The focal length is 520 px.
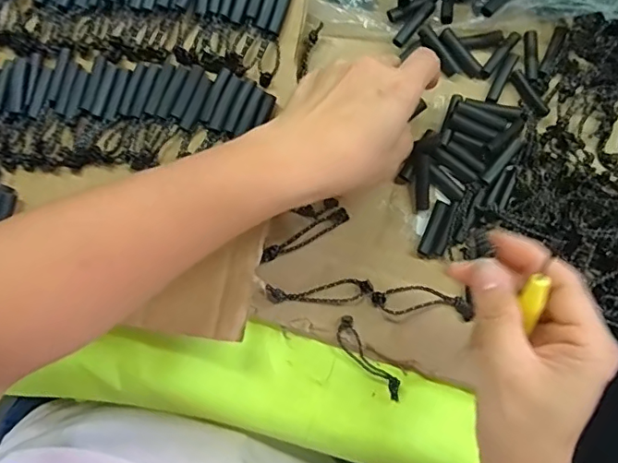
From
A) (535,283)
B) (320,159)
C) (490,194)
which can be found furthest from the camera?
(490,194)

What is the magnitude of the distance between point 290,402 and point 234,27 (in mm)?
253

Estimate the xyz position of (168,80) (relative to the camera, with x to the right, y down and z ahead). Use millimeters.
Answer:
(-92, -99, 350)

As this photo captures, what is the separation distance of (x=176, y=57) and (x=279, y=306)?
179mm

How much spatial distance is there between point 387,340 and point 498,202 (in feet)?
0.384

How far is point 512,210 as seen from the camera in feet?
1.098

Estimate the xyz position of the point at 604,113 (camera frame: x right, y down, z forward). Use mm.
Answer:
(200, -80, 339)

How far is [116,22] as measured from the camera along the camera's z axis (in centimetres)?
36.2

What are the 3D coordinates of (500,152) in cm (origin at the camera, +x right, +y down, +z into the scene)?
(12.5, -5.2, 33.2)

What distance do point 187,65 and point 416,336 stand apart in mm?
233

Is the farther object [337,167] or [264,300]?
[264,300]

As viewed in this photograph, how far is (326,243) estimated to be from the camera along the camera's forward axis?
13.75 inches

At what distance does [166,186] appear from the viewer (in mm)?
251

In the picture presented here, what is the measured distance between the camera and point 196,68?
0.348 m

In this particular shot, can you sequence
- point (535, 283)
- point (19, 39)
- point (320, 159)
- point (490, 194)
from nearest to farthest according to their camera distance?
1. point (535, 283)
2. point (320, 159)
3. point (490, 194)
4. point (19, 39)

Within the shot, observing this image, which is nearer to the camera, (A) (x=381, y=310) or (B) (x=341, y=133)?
(B) (x=341, y=133)

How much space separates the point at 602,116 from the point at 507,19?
0.093m

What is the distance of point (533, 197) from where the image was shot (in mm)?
334

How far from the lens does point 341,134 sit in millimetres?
270

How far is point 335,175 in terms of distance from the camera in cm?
27.0

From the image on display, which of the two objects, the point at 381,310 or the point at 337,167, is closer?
the point at 337,167

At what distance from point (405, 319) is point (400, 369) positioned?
3.6 centimetres

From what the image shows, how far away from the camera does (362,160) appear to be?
0.899 feet
